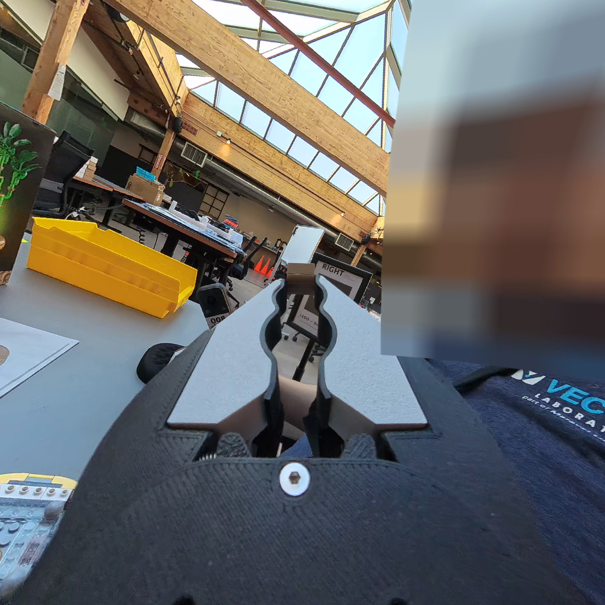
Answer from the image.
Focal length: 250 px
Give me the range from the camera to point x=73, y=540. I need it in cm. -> 4.6 cm
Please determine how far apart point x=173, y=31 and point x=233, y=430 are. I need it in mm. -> 5294 mm
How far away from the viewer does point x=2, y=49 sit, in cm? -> 392.1 cm
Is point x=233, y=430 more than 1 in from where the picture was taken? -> yes
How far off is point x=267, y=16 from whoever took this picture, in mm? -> 3662 mm
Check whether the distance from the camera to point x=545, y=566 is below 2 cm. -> no
